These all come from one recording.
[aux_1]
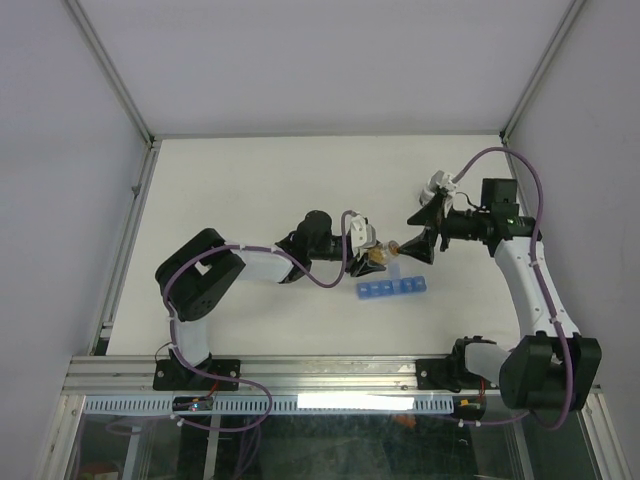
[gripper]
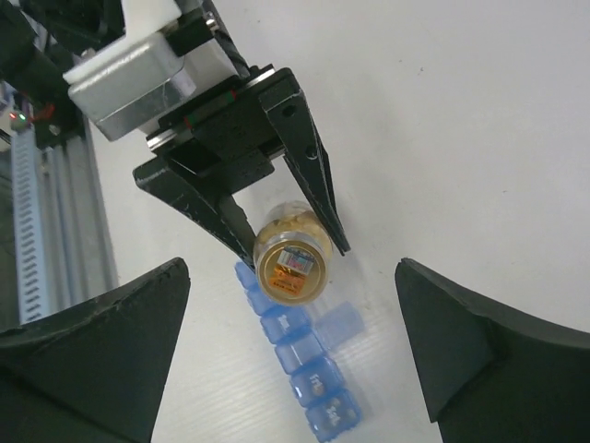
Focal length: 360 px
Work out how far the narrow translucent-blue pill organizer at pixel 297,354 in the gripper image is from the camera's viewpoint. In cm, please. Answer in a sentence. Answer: I'd estimate 30.9 centimeters.
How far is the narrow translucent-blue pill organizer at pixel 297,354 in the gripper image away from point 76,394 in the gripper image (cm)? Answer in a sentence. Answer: It comes to 25.3 centimeters.
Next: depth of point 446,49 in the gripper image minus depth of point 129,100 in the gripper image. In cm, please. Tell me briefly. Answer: About 27.9 centimeters.
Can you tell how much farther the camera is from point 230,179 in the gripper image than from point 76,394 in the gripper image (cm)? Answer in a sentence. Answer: That's about 17.8 centimeters.
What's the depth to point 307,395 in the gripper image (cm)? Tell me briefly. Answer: Somewhere near 29.4 centimeters.
